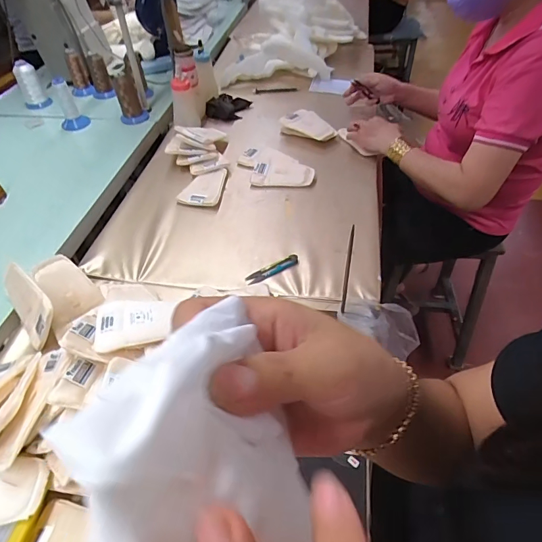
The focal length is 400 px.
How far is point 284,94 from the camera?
3.789 feet

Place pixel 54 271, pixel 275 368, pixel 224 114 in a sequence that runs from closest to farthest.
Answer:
pixel 275 368
pixel 54 271
pixel 224 114

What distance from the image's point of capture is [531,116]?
671 mm

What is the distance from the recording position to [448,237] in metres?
0.939

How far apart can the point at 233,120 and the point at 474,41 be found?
57.1 cm

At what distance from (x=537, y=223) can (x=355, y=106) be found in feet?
3.780

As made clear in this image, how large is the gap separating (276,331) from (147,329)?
0.342 meters

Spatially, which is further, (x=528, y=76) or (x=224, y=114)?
(x=224, y=114)

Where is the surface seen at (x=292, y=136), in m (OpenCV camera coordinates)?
(0.052, -0.325, 0.966)

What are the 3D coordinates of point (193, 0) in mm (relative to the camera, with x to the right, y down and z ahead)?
(-284, -994, 1473)

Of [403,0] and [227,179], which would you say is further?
[403,0]

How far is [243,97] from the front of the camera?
111.1cm

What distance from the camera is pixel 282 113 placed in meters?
1.141

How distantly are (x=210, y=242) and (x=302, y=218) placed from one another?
0.183 metres

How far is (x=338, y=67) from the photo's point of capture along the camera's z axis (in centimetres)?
133.9

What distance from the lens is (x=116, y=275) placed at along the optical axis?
2.279 feet

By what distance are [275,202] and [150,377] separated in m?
0.722

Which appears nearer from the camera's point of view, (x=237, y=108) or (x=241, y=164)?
(x=241, y=164)

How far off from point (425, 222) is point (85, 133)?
0.853 m

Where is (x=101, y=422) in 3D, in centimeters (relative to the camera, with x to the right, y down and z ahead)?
(-3.9, 3.5, 9.3)

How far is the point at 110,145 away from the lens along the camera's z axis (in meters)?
0.992

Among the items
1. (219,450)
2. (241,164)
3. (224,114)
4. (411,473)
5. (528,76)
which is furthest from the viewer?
(224,114)

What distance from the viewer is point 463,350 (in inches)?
50.45
